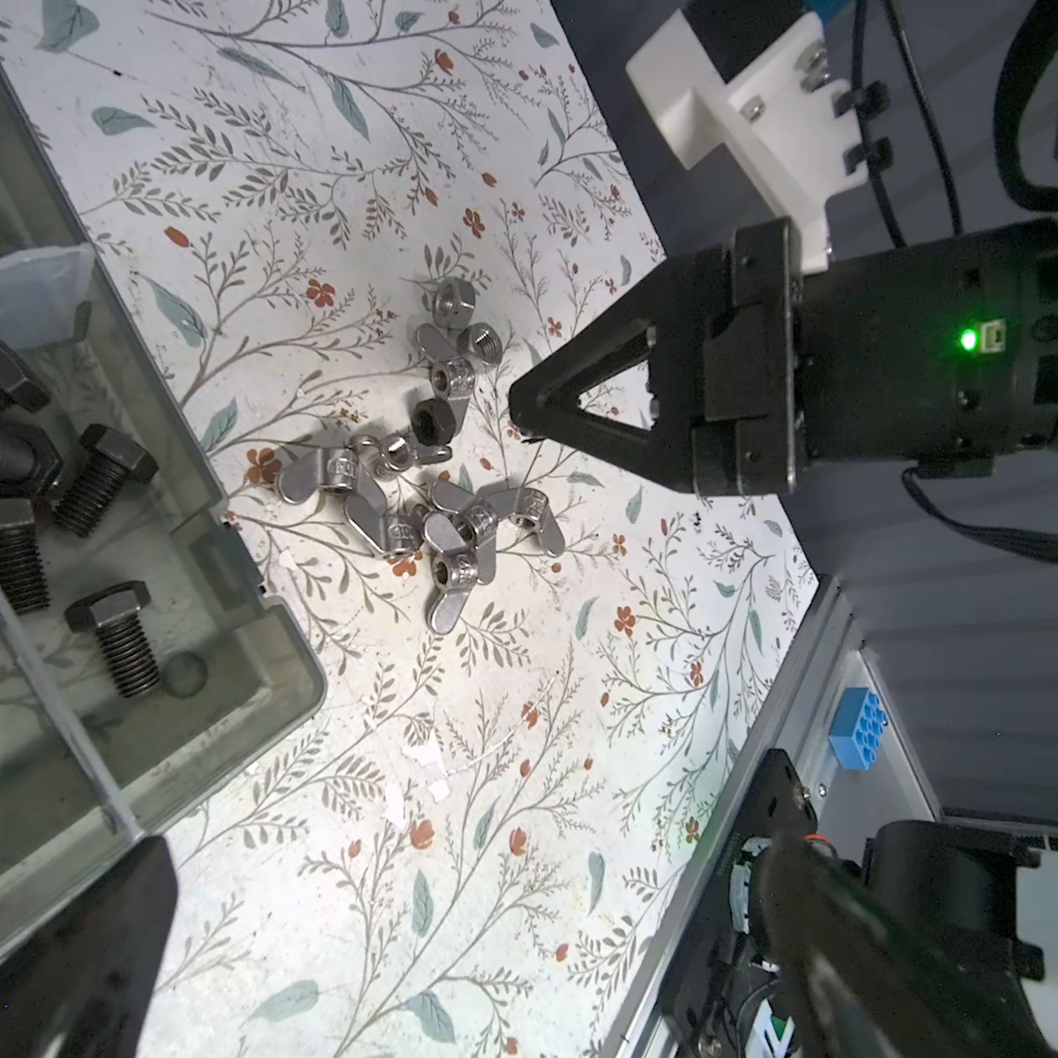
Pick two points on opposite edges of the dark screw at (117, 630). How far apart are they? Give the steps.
Physical size ≈ 3.4 cm
Edge pixels: (101, 592), (143, 693)
Size in the image = sqrt((143 - 101)^2 + (693 - 592)^2) = 109 px
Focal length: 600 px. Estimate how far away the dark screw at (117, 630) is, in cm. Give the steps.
Depth = focal length * physical size / size in the image = 600 * 3.4 / 109 = 18.7 cm
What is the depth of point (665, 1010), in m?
0.33
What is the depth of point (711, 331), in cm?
17.3
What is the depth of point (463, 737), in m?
0.29
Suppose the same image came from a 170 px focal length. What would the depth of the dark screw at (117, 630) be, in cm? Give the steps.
Depth = focal length * physical size / size in the image = 170 * 3.4 / 109 = 5.3 cm
